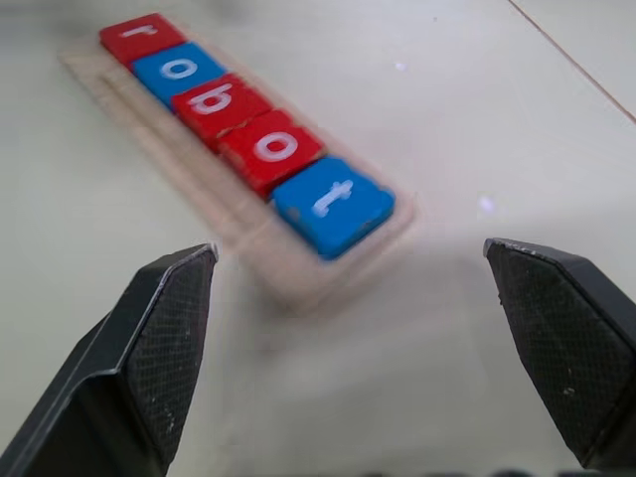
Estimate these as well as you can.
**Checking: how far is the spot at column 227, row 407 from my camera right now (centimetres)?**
around 10.0 cm

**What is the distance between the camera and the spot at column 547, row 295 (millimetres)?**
around 76 mm

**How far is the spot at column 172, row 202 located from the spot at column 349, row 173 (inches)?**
around 2.5 in

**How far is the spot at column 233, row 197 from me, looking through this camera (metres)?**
around 0.138 m

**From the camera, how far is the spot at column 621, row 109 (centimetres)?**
around 18.3 cm

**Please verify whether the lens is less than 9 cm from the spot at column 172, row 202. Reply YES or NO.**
NO

